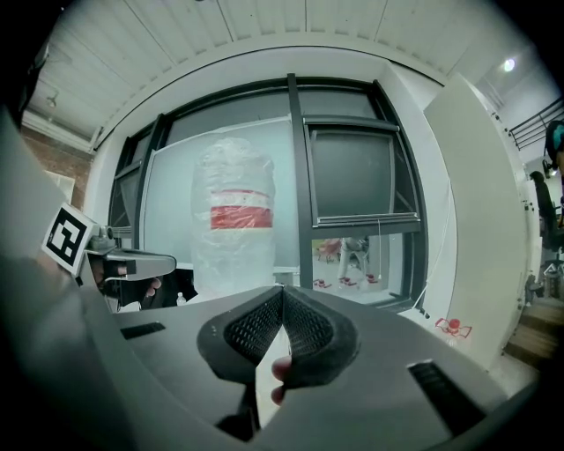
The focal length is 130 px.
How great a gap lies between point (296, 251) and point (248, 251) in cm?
63.8

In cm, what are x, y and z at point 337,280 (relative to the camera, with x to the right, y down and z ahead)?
(57.2, 61.9, 126.0)

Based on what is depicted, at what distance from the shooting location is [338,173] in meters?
0.990

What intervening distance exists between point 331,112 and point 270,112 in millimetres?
622

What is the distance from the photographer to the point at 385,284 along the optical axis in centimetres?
114.3

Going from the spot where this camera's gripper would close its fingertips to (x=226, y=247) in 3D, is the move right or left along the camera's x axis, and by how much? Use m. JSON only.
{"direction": "left", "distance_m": 0.124}

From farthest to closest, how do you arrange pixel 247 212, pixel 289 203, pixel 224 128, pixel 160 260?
pixel 224 128
pixel 289 203
pixel 247 212
pixel 160 260

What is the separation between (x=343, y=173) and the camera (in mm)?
988

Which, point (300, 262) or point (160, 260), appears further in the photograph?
point (300, 262)

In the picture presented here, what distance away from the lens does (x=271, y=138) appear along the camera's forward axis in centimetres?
101.0

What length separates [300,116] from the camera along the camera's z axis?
88.5 cm

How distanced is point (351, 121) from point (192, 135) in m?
1.612

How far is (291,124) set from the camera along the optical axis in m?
0.984

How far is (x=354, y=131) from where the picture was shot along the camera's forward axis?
92.4 centimetres

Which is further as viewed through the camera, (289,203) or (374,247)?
(374,247)

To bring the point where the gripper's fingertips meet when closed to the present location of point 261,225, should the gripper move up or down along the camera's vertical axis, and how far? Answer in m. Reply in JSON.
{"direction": "up", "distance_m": 0.043}

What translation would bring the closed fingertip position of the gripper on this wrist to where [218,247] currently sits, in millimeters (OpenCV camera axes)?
(-147, 9, 192)

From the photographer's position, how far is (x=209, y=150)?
1.078ft

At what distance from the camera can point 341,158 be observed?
98.9cm

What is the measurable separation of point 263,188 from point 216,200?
12.9cm

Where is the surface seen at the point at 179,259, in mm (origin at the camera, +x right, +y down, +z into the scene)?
(-943, 351, 1017)

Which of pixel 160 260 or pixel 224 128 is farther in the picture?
pixel 224 128

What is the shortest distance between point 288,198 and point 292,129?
55.0 cm

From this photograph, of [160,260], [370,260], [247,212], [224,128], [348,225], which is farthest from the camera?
[370,260]

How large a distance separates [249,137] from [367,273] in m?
1.761

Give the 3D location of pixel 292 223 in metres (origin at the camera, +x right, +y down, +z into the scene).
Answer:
(0.070, 0.014, 0.931)

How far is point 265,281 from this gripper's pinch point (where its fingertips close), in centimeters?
27.8
